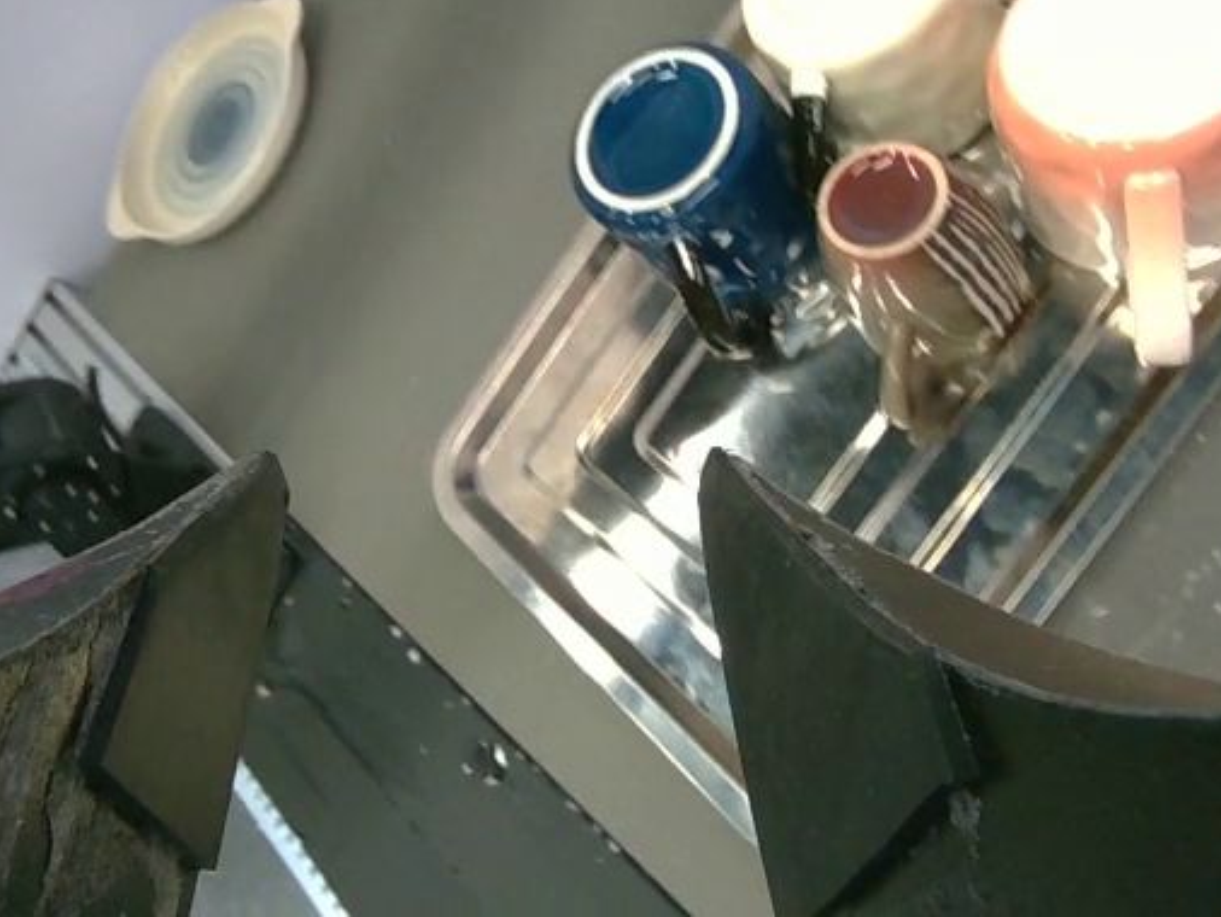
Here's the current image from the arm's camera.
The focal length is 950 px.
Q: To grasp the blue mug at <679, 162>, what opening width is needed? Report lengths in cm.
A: Approximately 7.3 centimetres
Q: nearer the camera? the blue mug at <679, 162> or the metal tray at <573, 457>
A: The blue mug
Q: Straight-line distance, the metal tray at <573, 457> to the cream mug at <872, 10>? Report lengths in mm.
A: Approximately 230 millimetres
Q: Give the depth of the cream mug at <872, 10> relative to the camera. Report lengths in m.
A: Approximately 0.330 metres
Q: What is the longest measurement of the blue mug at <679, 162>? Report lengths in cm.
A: Approximately 14.0 centimetres
